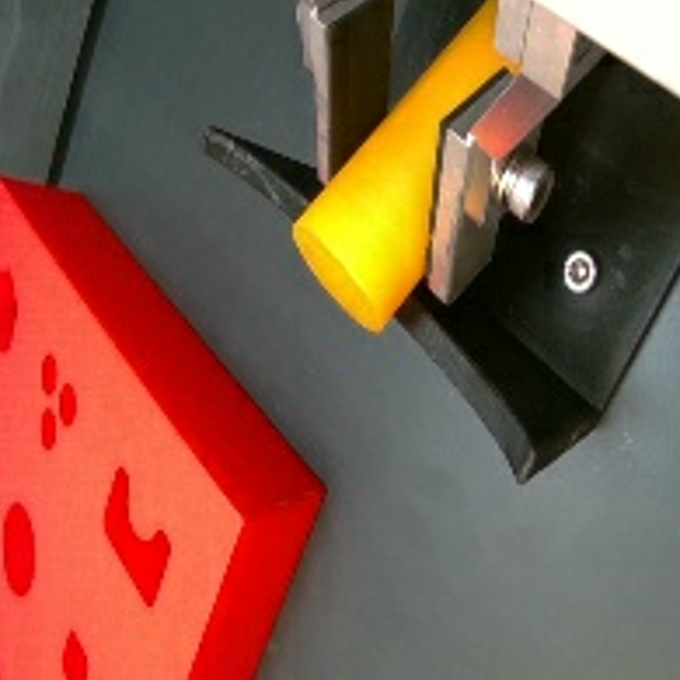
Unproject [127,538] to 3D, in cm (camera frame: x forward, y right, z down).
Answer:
(25.0, -9.5, 6.7)

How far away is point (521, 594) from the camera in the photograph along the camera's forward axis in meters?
0.19

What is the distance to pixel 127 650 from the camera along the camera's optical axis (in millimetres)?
236

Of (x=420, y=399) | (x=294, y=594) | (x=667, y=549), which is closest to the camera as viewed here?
(x=667, y=549)

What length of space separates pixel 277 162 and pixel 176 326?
12.4cm

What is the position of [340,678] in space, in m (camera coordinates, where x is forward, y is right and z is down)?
(0.233, 0.000, 0.107)

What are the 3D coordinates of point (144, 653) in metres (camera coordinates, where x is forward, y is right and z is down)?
(0.229, -0.080, 0.097)

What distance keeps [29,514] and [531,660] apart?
0.27m

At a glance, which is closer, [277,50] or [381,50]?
[381,50]

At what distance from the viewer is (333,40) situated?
137mm

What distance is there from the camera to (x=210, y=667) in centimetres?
22.5

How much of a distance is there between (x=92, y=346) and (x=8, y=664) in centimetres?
14.9

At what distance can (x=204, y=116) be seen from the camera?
28.3 cm

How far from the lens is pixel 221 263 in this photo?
275 mm

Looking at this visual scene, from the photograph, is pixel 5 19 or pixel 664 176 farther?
pixel 5 19

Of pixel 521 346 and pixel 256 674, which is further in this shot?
pixel 256 674

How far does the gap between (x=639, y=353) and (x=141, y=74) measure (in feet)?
0.92

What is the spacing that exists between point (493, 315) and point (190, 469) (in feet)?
0.40

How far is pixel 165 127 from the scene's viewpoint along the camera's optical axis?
0.30m

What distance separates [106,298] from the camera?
268 mm

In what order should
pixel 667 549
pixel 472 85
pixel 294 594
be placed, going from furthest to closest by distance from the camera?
1. pixel 294 594
2. pixel 667 549
3. pixel 472 85

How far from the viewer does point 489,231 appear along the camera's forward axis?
0.450 feet

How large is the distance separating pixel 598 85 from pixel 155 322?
0.21 metres
